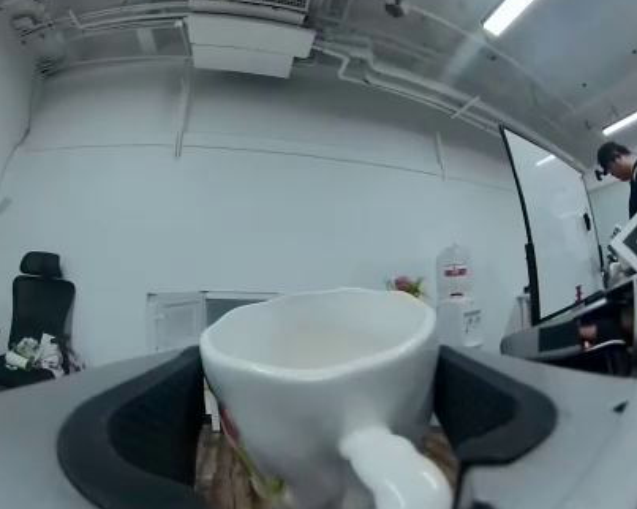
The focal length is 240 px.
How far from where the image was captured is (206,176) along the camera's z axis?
1804 mm

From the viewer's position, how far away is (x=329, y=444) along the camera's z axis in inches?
2.89

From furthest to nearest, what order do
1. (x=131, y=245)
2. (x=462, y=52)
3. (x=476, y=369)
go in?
(x=462, y=52)
(x=131, y=245)
(x=476, y=369)

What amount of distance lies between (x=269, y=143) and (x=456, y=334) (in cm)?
237.7

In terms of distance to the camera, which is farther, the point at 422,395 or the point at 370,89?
the point at 370,89

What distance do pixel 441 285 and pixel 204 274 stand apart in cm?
207.2

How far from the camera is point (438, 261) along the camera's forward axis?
2.20m

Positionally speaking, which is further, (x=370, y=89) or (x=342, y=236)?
(x=370, y=89)

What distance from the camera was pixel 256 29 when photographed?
138.5cm

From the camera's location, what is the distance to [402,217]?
2.20m

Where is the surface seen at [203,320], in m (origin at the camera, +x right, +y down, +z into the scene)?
(-0.516, 0.301, 1.007)

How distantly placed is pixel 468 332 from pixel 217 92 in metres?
3.25

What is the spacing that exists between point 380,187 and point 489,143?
7.200 ft

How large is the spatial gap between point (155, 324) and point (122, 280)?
1.32 m

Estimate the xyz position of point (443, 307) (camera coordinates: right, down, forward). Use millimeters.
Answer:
(1146, 505, 2046)

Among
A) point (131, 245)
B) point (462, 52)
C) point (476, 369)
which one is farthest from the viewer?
point (462, 52)

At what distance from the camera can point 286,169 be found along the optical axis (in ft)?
6.52

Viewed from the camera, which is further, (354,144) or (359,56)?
(354,144)

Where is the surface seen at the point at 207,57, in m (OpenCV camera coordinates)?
(-0.999, -1.727, 1.602)

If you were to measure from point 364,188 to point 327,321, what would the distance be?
216.6 centimetres

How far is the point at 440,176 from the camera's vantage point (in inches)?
95.18

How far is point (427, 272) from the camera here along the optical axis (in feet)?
7.18

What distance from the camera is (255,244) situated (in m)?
1.83
